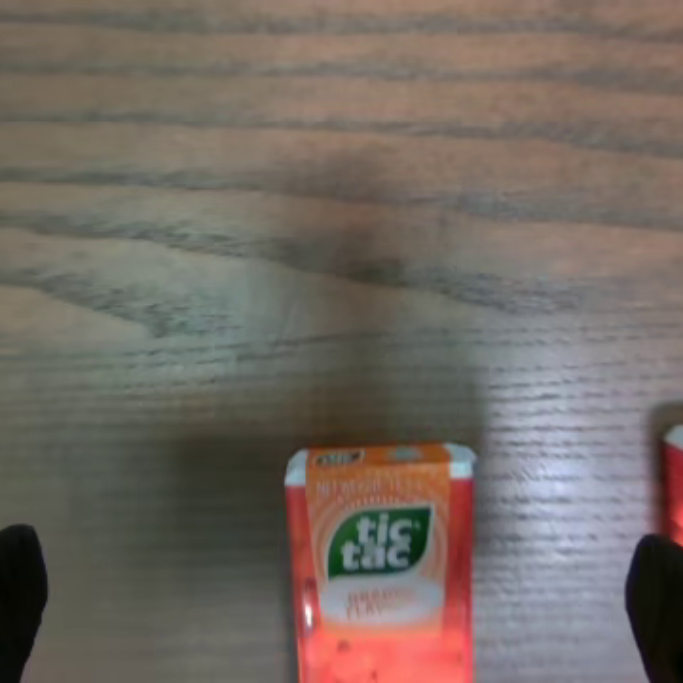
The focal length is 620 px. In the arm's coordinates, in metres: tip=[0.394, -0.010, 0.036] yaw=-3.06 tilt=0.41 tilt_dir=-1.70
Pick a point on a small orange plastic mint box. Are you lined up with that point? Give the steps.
Small orange plastic mint box: pixel (376, 496)
Going straight down, the gripper lands at: (320, 511)
Gap right in the picture ≈ 0.010 m
Gap up in the picture ≈ 0.003 m
Picture right, in the arm's axes = (cos(yaw), sin(yaw)) = (cos(-3.06), sin(-3.06)) = (-0.997, -0.082)
Picture up, in the arm's axes = (-sin(yaw), cos(yaw)) = (0.082, -0.997)
Move = gap right × picture right + gap up × picture up = 0.010 × (-0.997, -0.082) + 0.003 × (0.082, -0.997) = (-0.010, -0.004) m
New position = tip + move = (0.394, -0.010) + (-0.010, -0.004) = (0.384, -0.014) m
Distance to move = √((-0.010)² + (-0.004)²) = 0.011 m
Lined up (within 0.02 m)? 0.011 < 0.02, so yes
